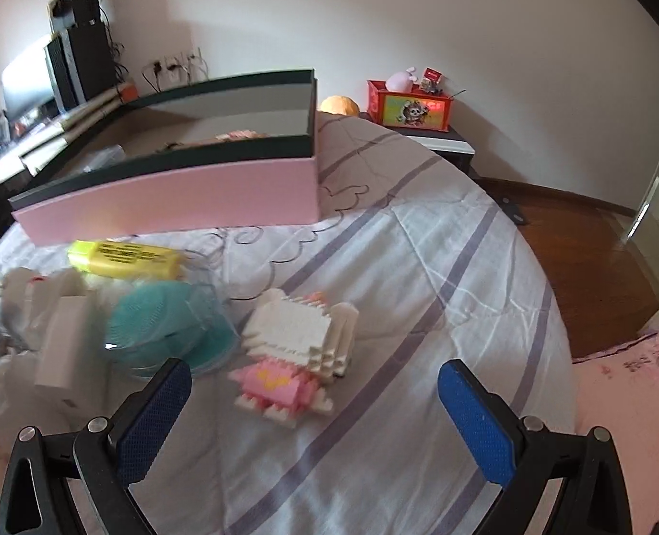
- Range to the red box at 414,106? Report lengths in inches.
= 39.6
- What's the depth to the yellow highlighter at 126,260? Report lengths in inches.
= 5.8
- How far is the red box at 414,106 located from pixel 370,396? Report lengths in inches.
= 46.2
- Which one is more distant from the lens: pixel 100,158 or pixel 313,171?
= pixel 100,158
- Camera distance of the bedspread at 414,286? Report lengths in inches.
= 5.7
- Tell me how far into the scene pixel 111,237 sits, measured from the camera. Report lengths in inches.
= 7.0
